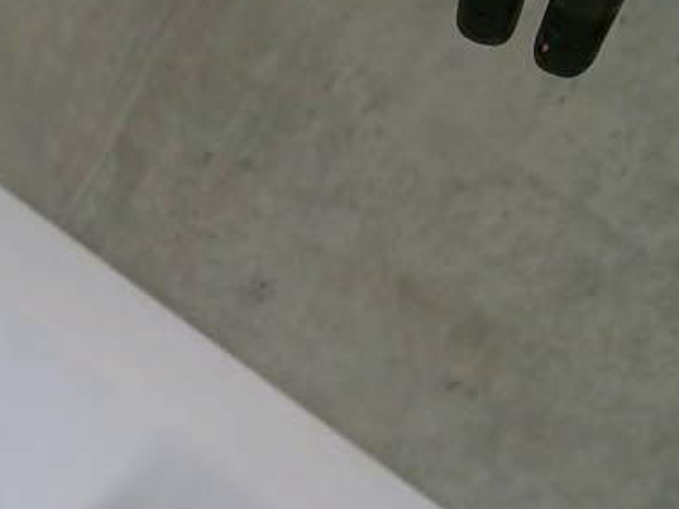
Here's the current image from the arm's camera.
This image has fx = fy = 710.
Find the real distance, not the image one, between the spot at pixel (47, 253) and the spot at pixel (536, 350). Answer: 17.9in
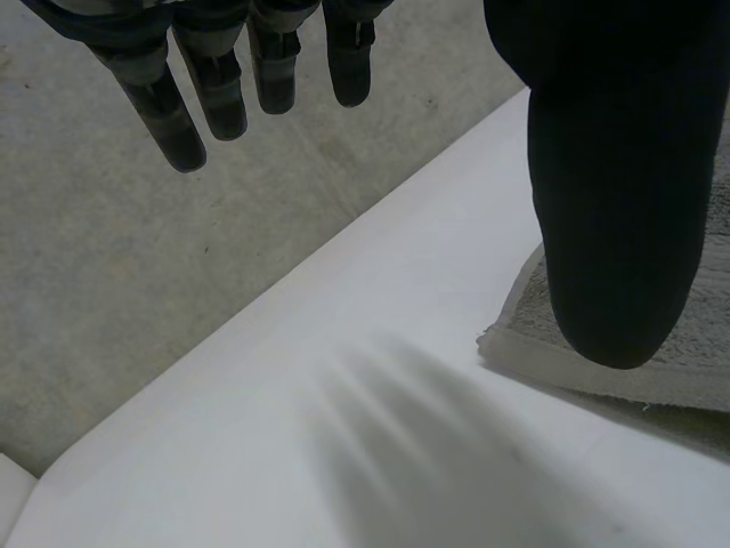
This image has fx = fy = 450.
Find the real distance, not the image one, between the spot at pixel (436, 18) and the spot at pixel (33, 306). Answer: 27.6in
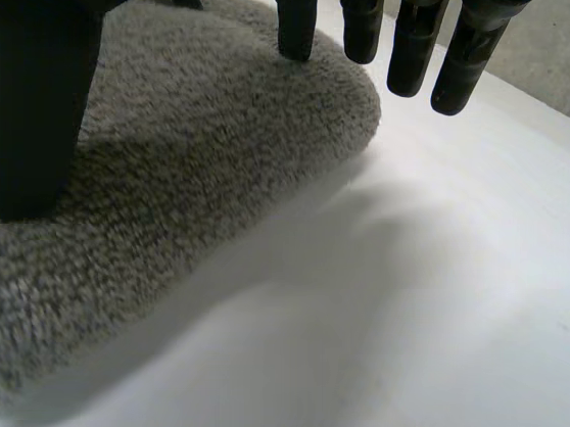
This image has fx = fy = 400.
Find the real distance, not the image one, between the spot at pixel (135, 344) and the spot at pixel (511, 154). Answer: 13.0in
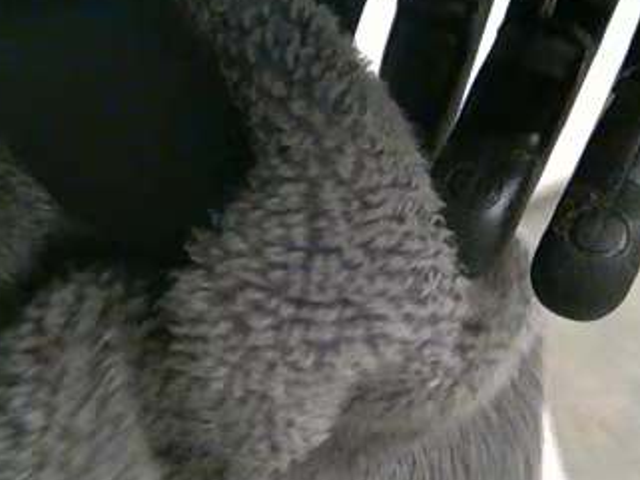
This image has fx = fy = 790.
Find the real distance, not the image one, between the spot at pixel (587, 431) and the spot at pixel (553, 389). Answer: 2.2in
